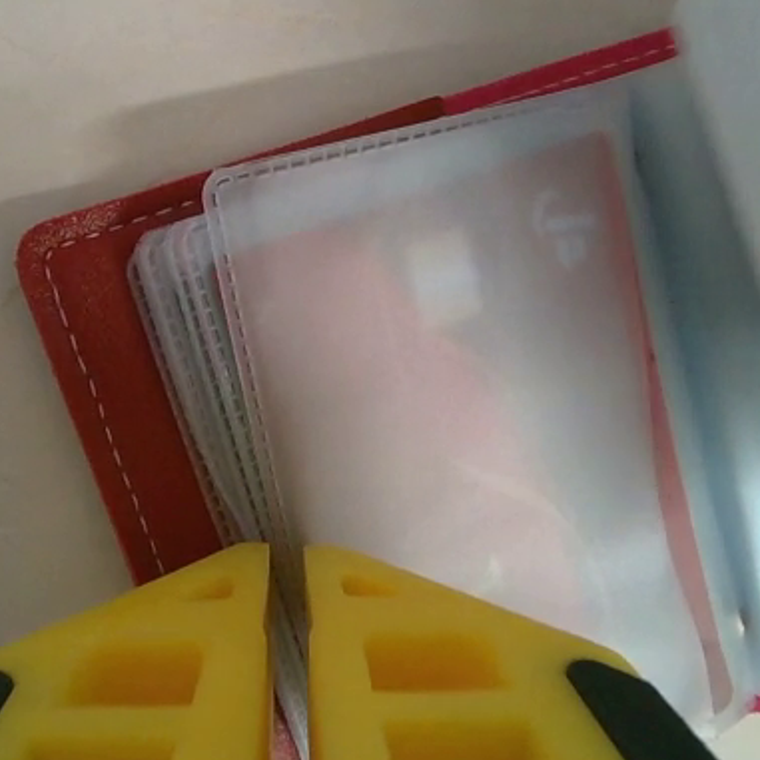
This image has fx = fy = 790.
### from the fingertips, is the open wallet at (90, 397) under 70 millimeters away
Yes.

